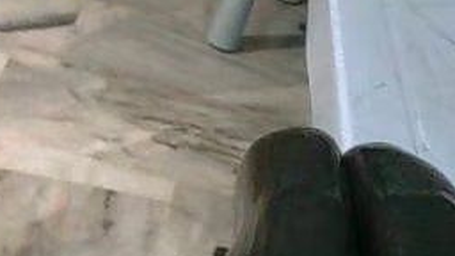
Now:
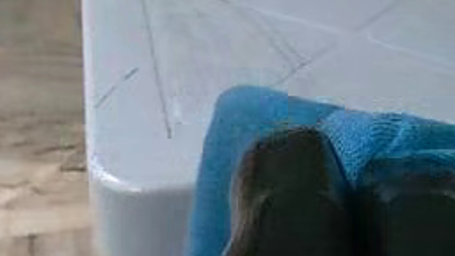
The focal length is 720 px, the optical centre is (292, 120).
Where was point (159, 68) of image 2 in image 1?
[403, 88]
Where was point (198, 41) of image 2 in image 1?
[436, 75]
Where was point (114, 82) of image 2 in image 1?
[366, 88]
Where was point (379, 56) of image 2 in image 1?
out of view
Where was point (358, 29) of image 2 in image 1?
out of view
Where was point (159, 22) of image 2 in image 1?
[400, 45]
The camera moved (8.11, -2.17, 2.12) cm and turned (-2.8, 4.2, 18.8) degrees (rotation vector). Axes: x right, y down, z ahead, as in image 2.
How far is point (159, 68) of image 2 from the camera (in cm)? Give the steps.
In image 1: (403, 88)
Lens distortion: small
Without the rotation = (403, 88) rotated by (2.8, -4.2, -18.8) degrees = (329, 28)
Shift in x = 329 − 159 = 170 px
Pixels from centre = 329 − 292 = 37 px
Depth = (focal length × move right − pixels from centre × move ahead) ÷ shift = (720 × 8.11 − 37 × 2.12) ÷ 170 = (5839.2 − 78.44) ÷ 170 = 5760.76 ÷ 170 = 33.9 cm
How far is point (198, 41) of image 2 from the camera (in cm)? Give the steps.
In image 1: (436, 75)
Lens distortion: small
Without the rotation = (436, 75) rotated by (2.8, -4.2, -18.8) degrees = (356, 6)
Shift in x = 356 − 198 = 158 px
Pixels from centre = 356 − 292 = 64 px
Depth = (focal length × move right − pixels from centre × move ahead) ÷ shift = (720 × 8.11 − 64 × 2.12) ÷ 158 = (5839.2 − 135.68) ÷ 158 = 5703.52 ÷ 158 = 36.1 cm
